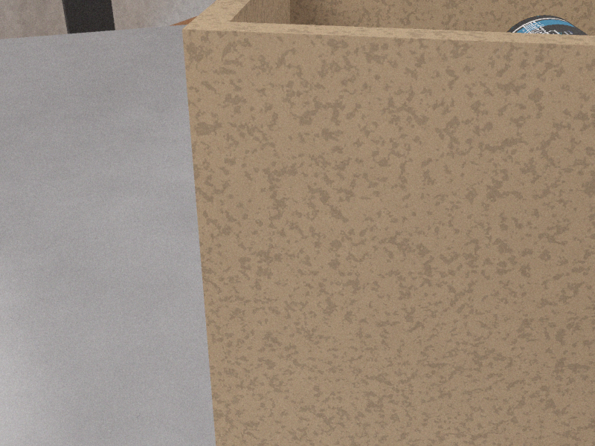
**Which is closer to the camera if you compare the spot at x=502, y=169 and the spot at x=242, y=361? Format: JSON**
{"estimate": "spot at x=502, y=169"}

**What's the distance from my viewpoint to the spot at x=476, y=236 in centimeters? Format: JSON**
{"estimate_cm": 24.9}

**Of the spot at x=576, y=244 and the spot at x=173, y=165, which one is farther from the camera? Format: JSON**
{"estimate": "spot at x=173, y=165"}

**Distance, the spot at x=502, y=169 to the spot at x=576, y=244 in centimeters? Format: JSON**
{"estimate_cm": 4.5}

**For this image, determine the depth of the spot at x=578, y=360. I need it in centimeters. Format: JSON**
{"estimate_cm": 27.4}

